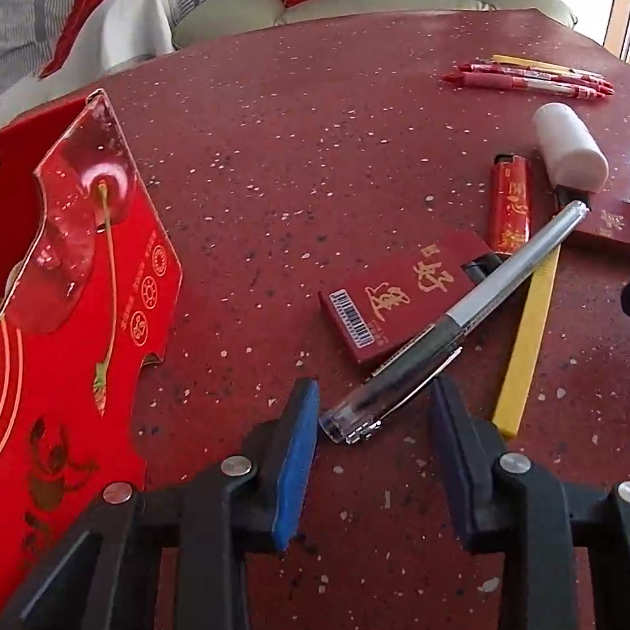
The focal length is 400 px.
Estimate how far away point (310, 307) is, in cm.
15.3
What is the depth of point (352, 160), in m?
0.213
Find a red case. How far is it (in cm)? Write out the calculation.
Location: (388, 304)
Edge pixels: (337, 331), (462, 268)
Apparent size = √((462 − 337)² + (331 − 268)²) = 140 px
Physical size ≈ 5.2 cm
Depth = focal length × physical size / apparent size = 400 × 5.2 / 140 = 14.9 cm
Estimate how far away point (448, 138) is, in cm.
22.6
